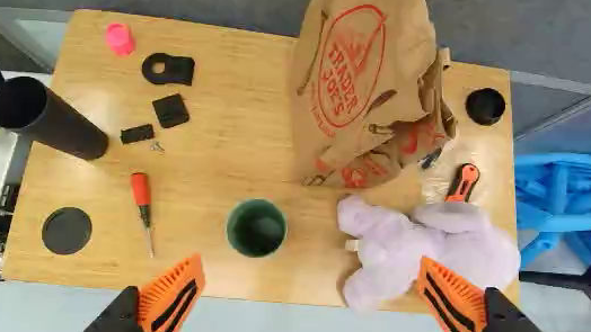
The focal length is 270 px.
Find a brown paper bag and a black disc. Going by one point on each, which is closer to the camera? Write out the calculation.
Brown paper bag: pixel (371, 115), depth ≈ 33.1 cm
Black disc: pixel (68, 227), depth ≈ 53.0 cm
Comparison: 33.1 < 53.0
Closer: brown paper bag
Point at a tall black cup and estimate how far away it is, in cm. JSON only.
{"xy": [25, 107], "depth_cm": 44.3}
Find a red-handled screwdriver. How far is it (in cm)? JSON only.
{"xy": [140, 182], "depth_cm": 53.2}
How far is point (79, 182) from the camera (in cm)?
54.7
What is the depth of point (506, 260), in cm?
40.1
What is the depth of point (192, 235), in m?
0.55
